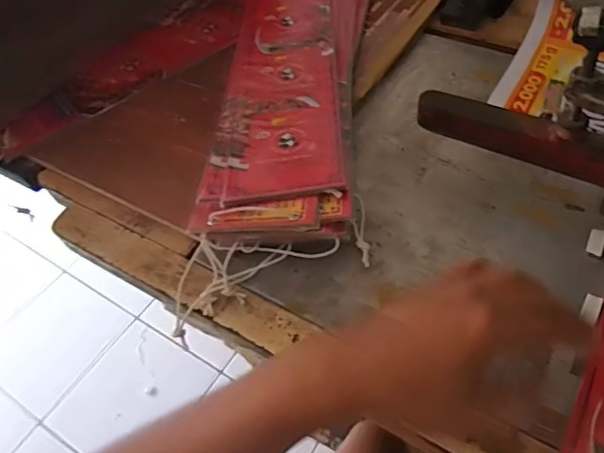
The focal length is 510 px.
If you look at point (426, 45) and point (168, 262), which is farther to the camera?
point (426, 45)

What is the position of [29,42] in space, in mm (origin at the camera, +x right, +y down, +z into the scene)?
(-300, -208, 597)

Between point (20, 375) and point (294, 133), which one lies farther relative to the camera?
point (20, 375)

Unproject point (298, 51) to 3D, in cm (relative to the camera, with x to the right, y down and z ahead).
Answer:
(-0.3, -20.1, 57.3)

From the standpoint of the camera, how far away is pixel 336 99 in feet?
1.69

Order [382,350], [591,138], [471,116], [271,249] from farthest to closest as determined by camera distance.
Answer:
[271,249] → [471,116] → [591,138] → [382,350]

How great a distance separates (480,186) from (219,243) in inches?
9.58

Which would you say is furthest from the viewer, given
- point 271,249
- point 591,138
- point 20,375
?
point 20,375

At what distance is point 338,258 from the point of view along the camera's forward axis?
44.3cm

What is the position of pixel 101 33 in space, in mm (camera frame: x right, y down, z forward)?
(-243, -239, 644)

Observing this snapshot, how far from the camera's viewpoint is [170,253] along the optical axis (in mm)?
494

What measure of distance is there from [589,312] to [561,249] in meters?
0.06

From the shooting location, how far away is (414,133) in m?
0.52

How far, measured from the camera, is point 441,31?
0.61 meters

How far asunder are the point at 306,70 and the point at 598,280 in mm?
353

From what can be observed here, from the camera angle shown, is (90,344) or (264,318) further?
(90,344)

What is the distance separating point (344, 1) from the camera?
0.64 metres

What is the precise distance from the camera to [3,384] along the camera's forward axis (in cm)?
171.1

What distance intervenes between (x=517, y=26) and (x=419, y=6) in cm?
13.0

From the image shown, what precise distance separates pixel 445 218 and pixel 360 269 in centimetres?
9.1

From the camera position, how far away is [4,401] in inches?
65.83

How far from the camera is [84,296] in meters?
1.73

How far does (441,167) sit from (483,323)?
0.23 metres
